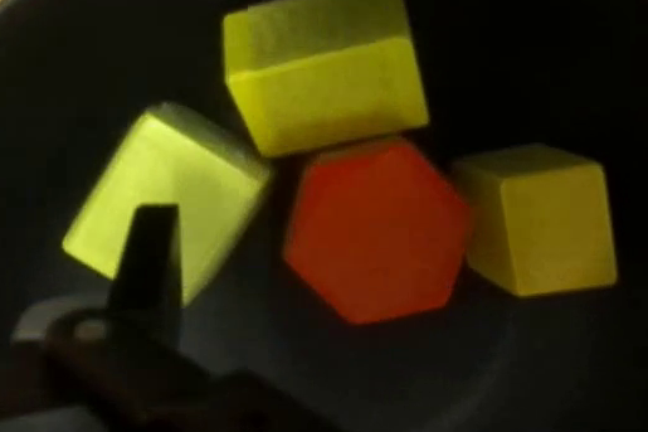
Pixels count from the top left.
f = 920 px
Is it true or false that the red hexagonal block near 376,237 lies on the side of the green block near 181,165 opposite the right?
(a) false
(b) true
a
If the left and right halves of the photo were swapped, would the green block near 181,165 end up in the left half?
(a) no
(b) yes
a
